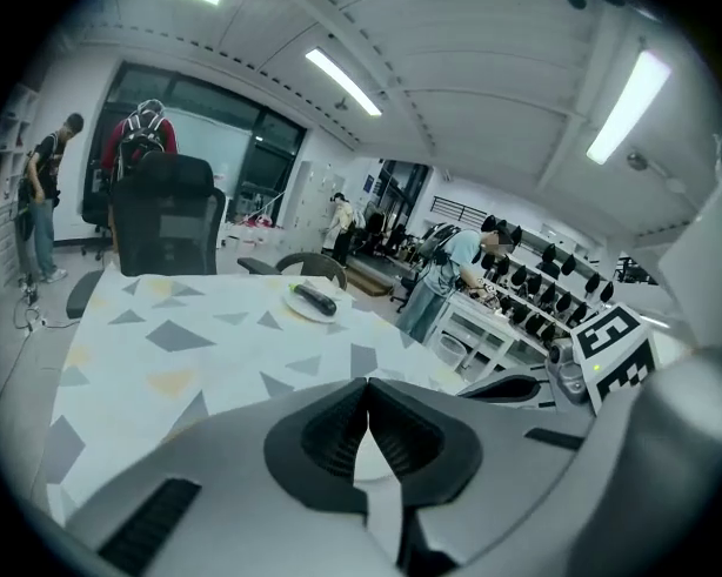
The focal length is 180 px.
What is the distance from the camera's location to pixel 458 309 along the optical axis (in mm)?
1243

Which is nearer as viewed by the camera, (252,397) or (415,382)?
(252,397)

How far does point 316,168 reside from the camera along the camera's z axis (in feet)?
9.097

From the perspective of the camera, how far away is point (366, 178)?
415.7cm

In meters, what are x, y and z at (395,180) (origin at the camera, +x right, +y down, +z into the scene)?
(0.945, -3.001, 4.429)

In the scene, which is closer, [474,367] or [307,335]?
[307,335]

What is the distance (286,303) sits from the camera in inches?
17.34

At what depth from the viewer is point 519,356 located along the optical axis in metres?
1.836

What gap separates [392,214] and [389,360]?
4.829 metres

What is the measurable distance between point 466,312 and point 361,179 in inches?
164.28

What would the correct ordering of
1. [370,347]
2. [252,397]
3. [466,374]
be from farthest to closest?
[466,374] → [370,347] → [252,397]

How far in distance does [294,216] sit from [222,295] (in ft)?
10.128

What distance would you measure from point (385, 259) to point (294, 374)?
445.4 cm

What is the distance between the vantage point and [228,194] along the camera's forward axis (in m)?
2.456

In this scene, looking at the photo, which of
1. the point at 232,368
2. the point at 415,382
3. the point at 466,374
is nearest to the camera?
the point at 232,368

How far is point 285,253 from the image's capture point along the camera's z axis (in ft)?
10.528

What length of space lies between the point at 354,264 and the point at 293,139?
2.838 meters

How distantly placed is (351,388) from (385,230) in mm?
4656

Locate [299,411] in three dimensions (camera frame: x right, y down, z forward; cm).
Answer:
(-2.5, 5.0, 6.1)

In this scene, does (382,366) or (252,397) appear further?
(382,366)

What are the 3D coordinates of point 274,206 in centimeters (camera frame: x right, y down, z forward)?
(-173.7, -165.4, 320.0)

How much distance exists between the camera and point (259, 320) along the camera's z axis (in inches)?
13.59

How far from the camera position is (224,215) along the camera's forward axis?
2228 millimetres
